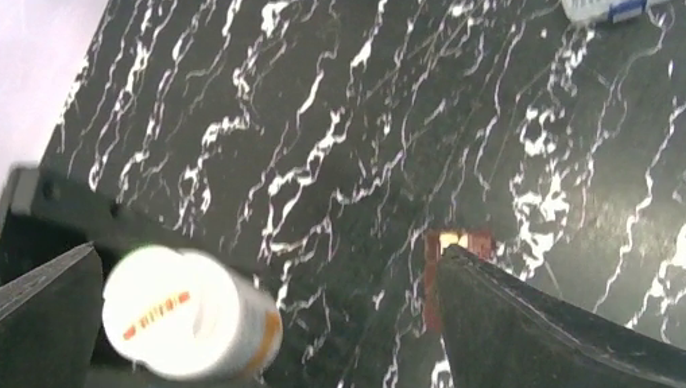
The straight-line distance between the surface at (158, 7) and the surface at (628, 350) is 733 mm.
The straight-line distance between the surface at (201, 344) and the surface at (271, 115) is 437 mm.
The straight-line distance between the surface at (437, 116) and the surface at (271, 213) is 195 mm.
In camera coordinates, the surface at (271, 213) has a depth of 614 mm.
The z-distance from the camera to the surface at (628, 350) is 86 mm.
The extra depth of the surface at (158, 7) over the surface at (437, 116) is 150 mm.
